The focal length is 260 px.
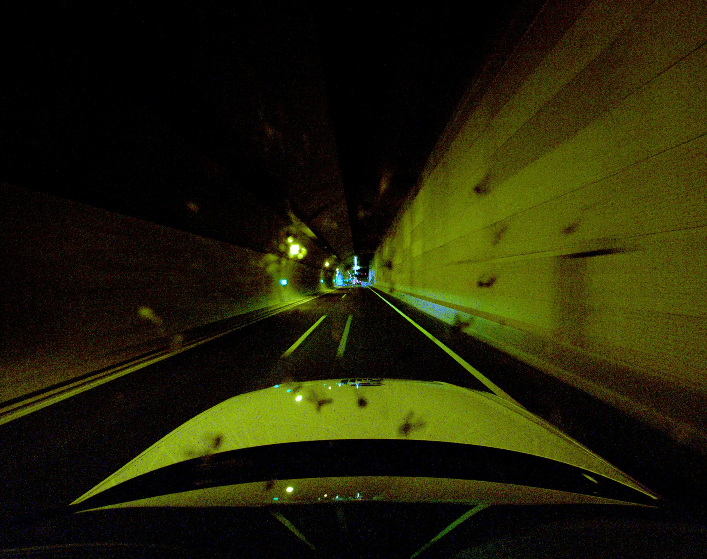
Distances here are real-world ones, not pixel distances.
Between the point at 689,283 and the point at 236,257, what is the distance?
1276cm

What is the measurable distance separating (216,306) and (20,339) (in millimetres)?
5828

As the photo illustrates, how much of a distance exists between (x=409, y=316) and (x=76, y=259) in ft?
32.2

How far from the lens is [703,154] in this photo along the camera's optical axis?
294 cm

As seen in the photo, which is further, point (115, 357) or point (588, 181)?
point (115, 357)

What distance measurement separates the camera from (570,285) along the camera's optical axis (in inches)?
197

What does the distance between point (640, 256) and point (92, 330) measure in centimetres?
951

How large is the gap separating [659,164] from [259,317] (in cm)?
1172

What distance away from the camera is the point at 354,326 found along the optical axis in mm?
8671

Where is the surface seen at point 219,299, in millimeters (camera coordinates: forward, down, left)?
(10424, 827, 5457)

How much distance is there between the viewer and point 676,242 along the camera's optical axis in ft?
10.4

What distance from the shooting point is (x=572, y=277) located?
5.02 m

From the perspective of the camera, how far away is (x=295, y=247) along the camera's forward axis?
765 inches

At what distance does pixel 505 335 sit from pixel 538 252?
1.89 meters

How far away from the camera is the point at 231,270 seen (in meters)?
11.6

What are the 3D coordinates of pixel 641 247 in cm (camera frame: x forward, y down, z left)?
(359, -40, -383)

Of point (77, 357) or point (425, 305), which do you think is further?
point (425, 305)

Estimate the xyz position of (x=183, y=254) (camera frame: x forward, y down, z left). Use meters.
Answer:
(8.31, -0.74, 5.50)

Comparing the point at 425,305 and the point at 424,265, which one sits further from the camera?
the point at 424,265

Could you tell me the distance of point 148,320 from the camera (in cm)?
681

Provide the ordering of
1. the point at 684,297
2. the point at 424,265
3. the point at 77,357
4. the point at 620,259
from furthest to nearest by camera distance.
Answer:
the point at 424,265 → the point at 77,357 → the point at 620,259 → the point at 684,297

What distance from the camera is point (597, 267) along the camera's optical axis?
4.51m

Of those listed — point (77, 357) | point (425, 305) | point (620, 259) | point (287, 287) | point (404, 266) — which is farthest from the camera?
point (404, 266)
